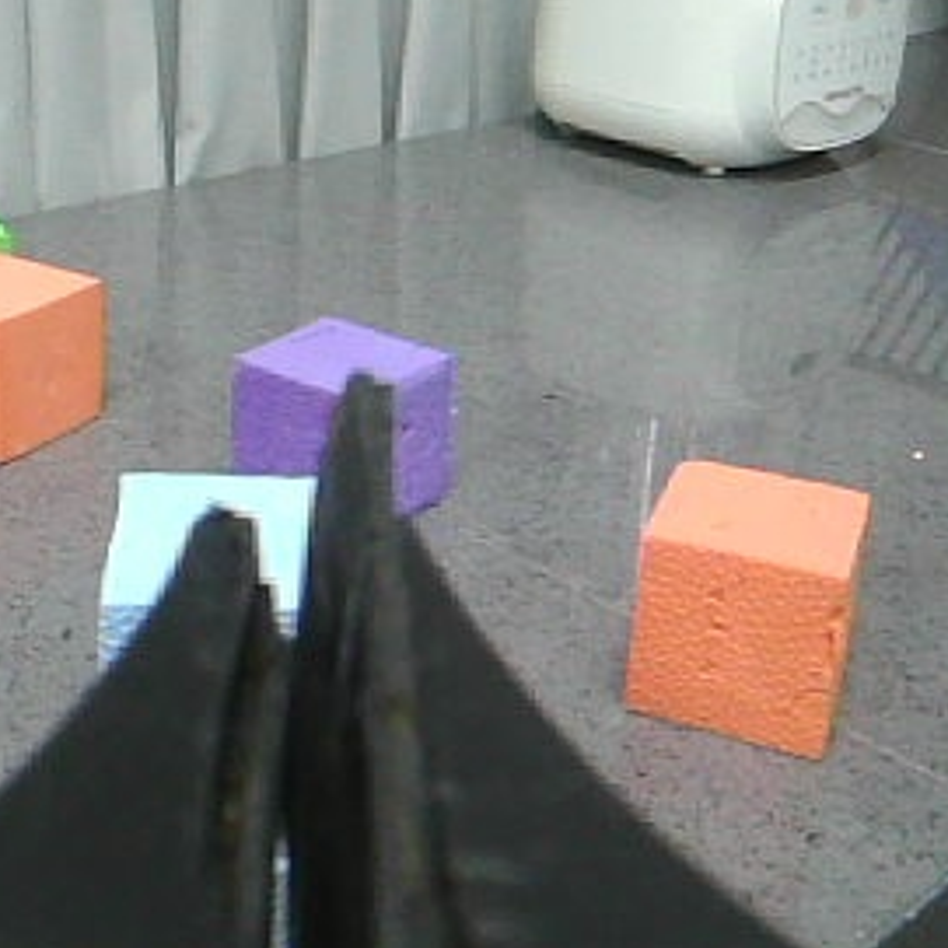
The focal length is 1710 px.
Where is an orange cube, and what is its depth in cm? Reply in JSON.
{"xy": [750, 554], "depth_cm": 49.7}
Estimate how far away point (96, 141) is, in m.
1.012
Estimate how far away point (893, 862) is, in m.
0.464
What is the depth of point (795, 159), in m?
1.163
